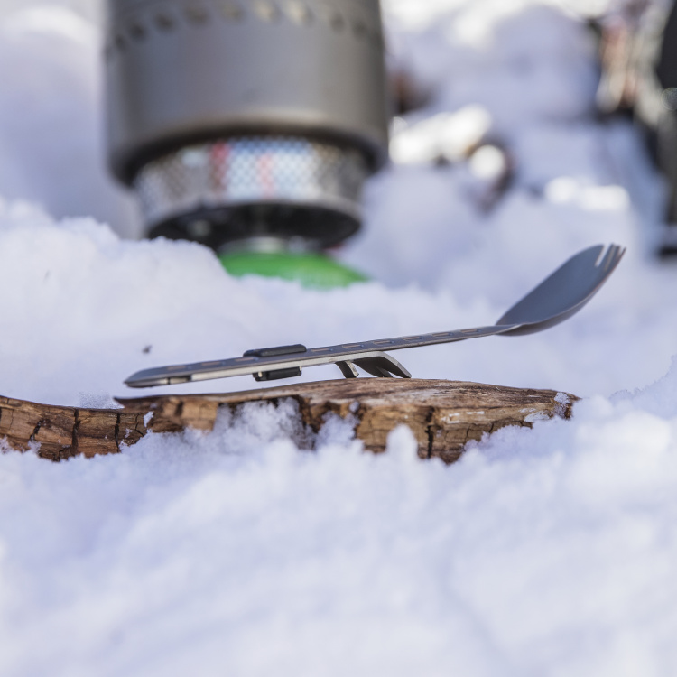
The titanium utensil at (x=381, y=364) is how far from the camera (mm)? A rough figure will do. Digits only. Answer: 344
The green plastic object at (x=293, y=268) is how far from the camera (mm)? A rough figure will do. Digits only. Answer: 518
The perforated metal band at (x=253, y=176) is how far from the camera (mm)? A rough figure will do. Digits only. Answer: 515
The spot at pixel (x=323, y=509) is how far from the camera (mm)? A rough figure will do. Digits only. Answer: 299
